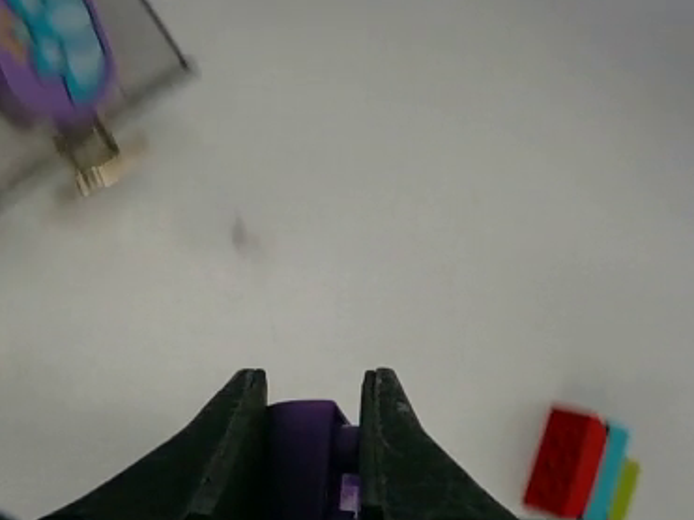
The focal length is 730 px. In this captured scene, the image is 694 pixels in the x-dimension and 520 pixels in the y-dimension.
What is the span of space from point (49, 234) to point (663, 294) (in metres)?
0.399

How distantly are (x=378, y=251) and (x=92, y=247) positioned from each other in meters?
0.139

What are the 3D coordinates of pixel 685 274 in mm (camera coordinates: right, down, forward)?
(236, 10, 514)

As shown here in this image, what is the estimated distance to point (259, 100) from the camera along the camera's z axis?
324 millimetres

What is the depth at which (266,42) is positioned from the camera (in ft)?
1.067

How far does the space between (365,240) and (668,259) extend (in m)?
0.254

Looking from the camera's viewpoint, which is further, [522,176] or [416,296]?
[522,176]

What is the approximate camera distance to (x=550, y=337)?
436mm

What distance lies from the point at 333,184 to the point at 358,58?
0.061 meters

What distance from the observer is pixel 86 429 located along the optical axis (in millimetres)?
283

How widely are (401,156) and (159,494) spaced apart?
0.986ft

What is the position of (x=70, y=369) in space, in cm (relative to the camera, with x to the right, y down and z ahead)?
(-10.8, 4.3, 27.9)

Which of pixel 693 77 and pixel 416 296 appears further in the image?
pixel 693 77

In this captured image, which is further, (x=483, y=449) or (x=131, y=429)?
(x=483, y=449)

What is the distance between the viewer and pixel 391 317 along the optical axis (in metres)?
0.368

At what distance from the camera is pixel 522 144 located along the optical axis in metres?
0.418

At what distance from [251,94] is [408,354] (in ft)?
0.494

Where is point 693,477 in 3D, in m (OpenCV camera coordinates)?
(0.254, 0.160, 0.530)

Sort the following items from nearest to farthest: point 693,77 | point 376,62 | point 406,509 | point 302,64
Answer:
1. point 406,509
2. point 302,64
3. point 376,62
4. point 693,77

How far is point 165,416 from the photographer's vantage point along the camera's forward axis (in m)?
0.301

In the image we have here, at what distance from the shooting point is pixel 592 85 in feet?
1.477

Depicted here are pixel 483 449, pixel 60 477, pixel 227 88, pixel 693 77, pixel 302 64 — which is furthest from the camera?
pixel 693 77

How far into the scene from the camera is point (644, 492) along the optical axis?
49.6cm
